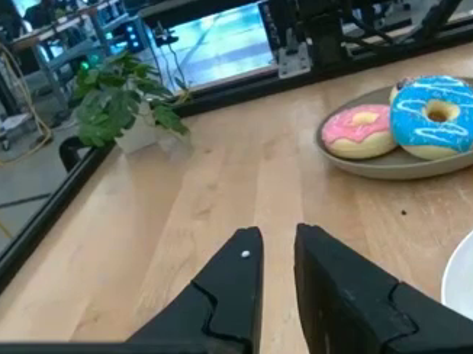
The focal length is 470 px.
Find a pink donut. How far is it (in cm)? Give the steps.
Pixel: (356, 129)
Edges: (323, 138), (389, 127)
Size in the image = sqrt((389 - 323)**2 + (138 - 127)**2) = 67 px
Real size ~ 6.4 cm
Distance from the camera = focal length * real size / size in the image = 470 * 6.4 / 67 = 44.9 cm
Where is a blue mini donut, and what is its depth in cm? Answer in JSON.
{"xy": [438, 116], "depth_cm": 42.4}
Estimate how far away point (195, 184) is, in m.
0.54
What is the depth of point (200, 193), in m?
0.52
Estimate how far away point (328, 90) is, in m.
0.68
